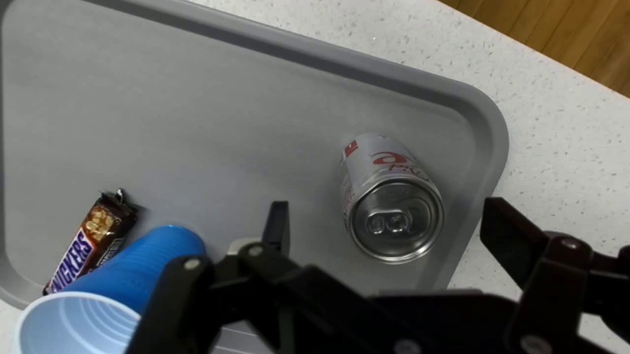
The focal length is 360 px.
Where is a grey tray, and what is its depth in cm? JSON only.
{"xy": [175, 102], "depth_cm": 28.4}
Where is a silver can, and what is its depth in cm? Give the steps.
Pixel: (390, 194)
Edges: (347, 229), (423, 170)
Size in the image = √((423 - 347)² + (229 - 170)²) = 96 px
True size ≈ 5.3 cm
Distance from the camera = focal length × true size / size in the image = 360 × 5.3 / 96 = 19.9 cm
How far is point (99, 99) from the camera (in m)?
0.28
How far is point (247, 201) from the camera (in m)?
0.31
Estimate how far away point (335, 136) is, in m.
0.29
